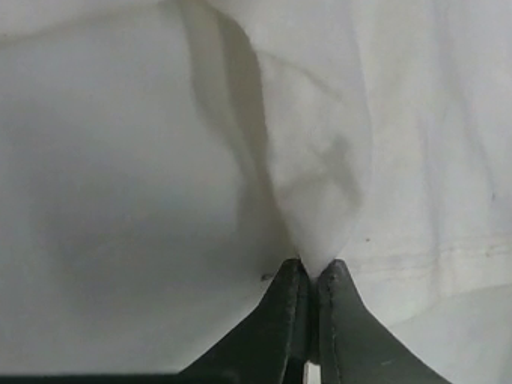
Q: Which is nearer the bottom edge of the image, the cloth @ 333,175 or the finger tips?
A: The finger tips.
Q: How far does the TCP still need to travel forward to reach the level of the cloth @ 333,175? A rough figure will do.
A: 2 centimetres.
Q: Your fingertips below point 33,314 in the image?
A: No.
